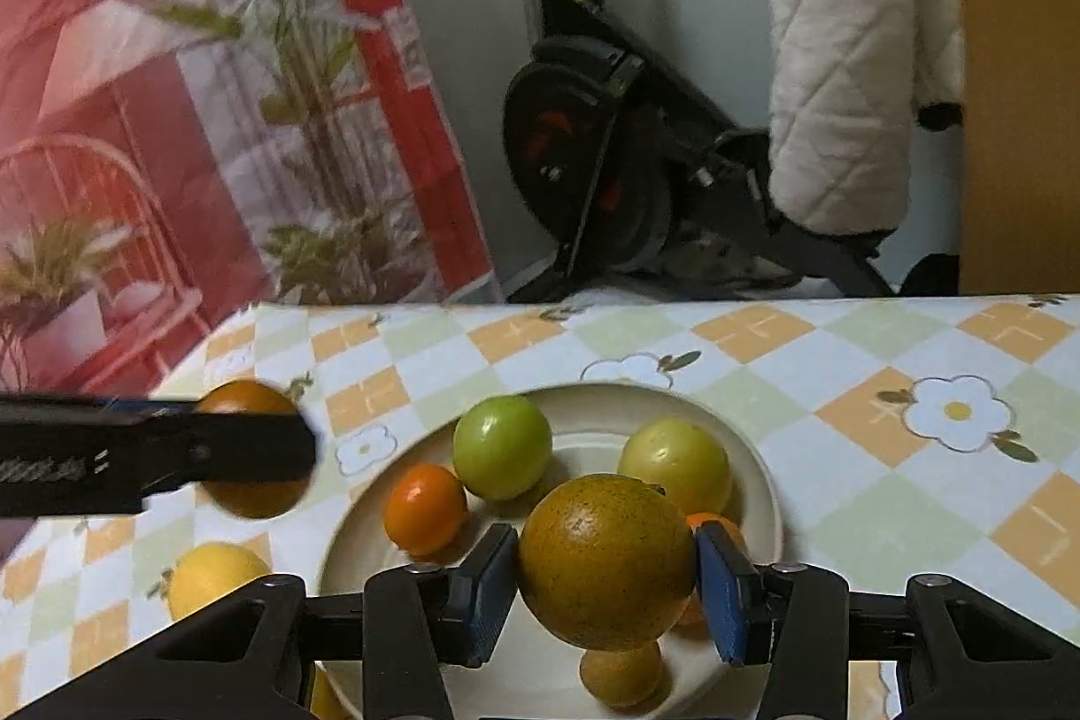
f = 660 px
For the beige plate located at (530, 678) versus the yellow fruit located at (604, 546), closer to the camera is the yellow fruit.
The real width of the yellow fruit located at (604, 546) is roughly 1.4 in.
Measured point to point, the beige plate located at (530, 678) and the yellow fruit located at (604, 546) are 5.2 in apart.
